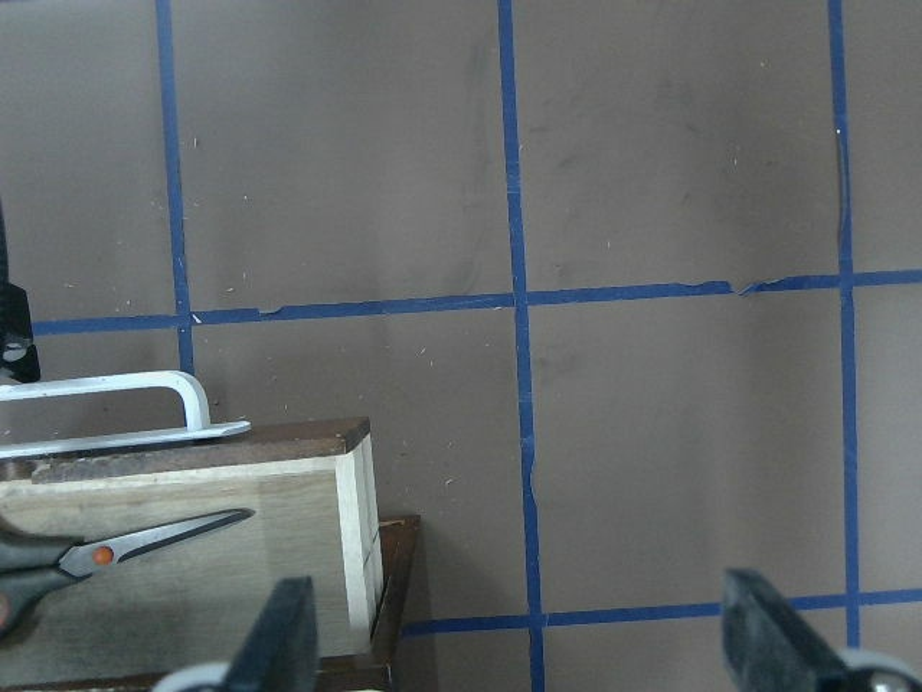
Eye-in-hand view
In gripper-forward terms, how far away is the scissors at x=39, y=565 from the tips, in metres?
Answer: About 0.164 m.
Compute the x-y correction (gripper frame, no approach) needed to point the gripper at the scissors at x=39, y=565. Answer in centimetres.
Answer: You'd move 22.6 cm left and 6.9 cm down.
